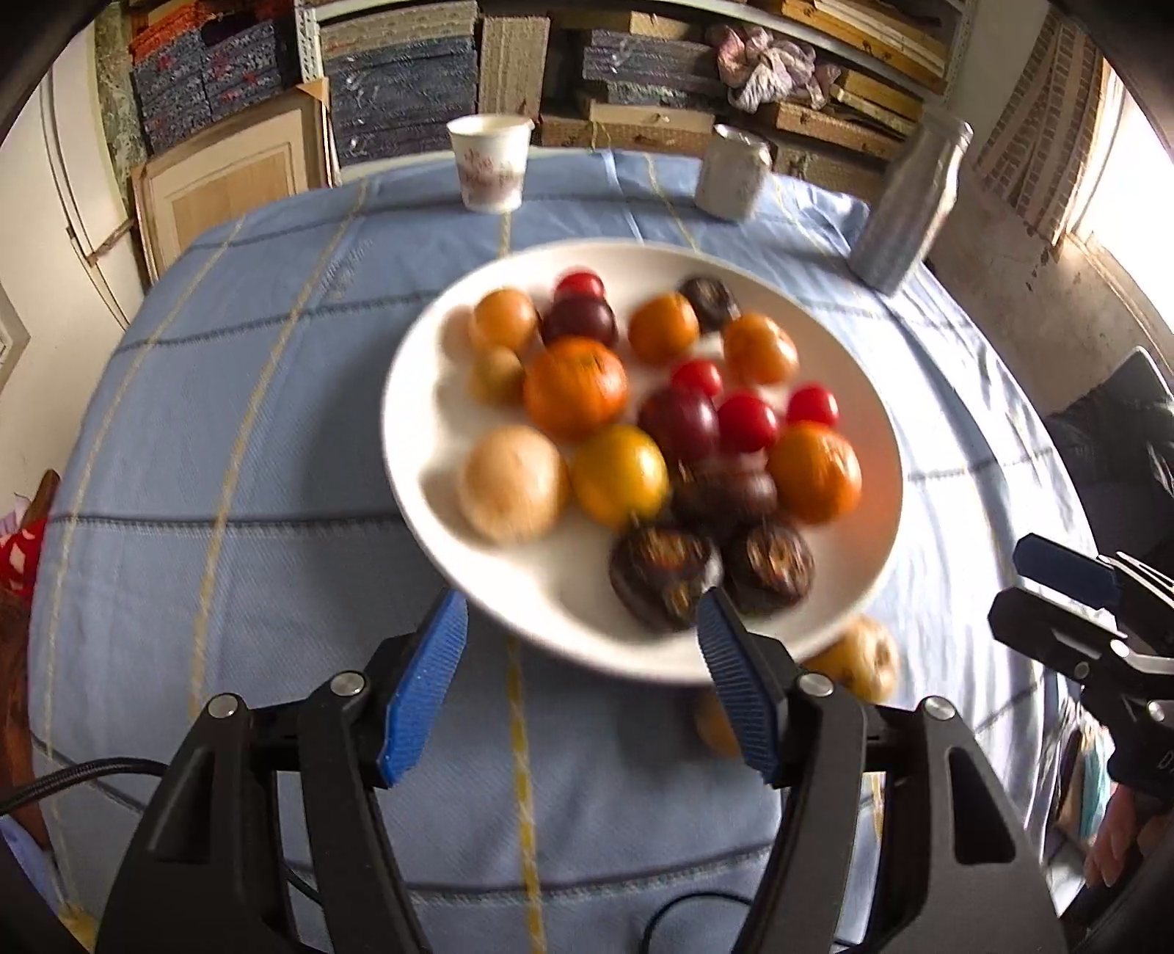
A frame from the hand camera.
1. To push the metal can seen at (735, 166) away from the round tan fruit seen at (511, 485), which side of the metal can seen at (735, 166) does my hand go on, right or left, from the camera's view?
Left
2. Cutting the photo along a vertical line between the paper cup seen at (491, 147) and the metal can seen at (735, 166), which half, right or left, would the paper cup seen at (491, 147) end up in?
Left
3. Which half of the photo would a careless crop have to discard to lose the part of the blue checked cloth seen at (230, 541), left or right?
Left
